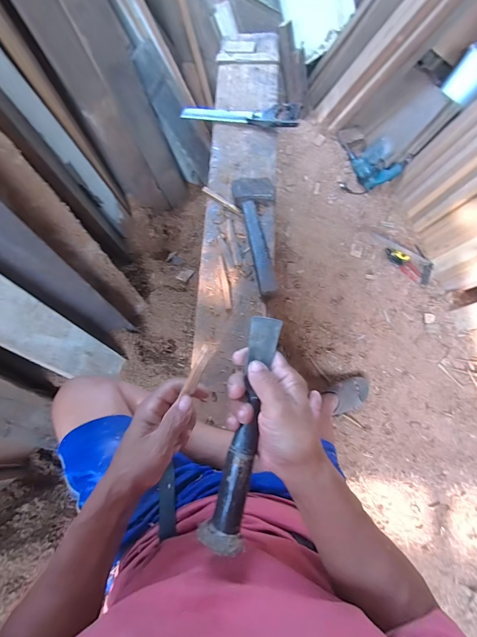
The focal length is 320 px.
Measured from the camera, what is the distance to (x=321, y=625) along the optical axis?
25.9 centimetres

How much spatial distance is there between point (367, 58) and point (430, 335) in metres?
1.209

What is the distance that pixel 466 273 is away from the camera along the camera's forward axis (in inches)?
49.19

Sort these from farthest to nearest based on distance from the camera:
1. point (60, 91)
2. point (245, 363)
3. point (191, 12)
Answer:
point (191, 12), point (60, 91), point (245, 363)

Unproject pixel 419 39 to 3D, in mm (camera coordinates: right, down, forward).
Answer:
(685, -1054, 1197)

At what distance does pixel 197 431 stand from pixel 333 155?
1.521m

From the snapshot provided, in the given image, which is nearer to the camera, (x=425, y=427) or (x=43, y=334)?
(x=43, y=334)

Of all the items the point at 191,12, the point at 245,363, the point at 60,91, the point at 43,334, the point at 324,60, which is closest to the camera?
the point at 245,363

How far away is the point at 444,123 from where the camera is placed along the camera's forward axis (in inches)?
52.74

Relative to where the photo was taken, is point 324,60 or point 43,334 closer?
point 43,334

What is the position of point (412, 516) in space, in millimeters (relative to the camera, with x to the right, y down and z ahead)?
(619, 706, 1128)

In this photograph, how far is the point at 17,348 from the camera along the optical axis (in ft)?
2.372

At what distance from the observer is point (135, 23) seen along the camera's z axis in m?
1.057

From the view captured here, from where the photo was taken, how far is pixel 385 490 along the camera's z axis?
1170 mm

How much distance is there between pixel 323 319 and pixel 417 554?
0.889 meters

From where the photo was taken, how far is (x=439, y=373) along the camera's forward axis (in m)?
1.247

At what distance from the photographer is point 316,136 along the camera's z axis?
5.166 ft

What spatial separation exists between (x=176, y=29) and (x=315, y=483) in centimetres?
155.3

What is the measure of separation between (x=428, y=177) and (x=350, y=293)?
0.602 meters

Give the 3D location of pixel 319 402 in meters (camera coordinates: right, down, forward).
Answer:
(0.162, 0.167, 0.633)

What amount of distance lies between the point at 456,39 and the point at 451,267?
998 millimetres

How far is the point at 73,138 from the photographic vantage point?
3.355 feet

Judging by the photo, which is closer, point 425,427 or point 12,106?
point 12,106
